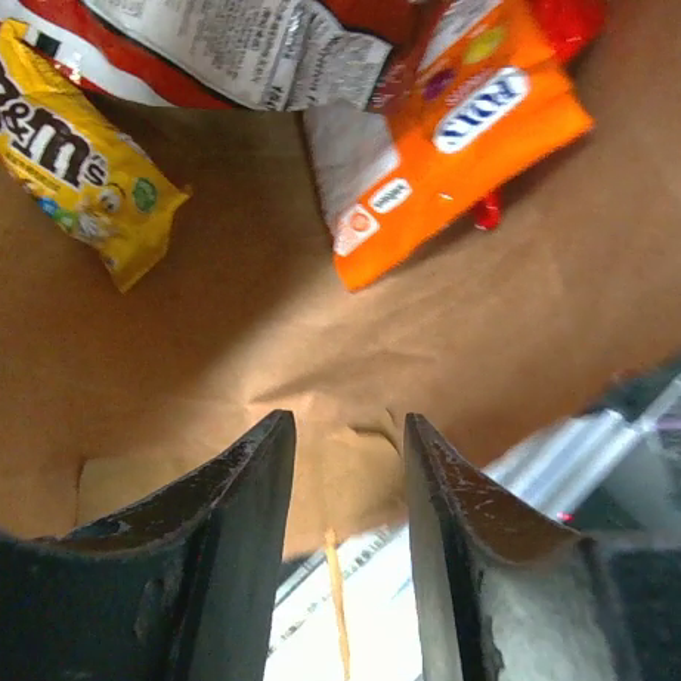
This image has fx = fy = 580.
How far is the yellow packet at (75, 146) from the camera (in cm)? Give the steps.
True size ≈ 5.1 cm
Edge pixels: (29, 192), (105, 118)
Size in the image = √((105 − 29)² + (192 − 118)²) = 106 px
Depth = focal length × true size ÷ size in the image = 580 × 5.1 ÷ 106 = 27.9 cm
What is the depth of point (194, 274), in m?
0.290
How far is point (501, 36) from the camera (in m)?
0.221
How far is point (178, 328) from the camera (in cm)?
28.0
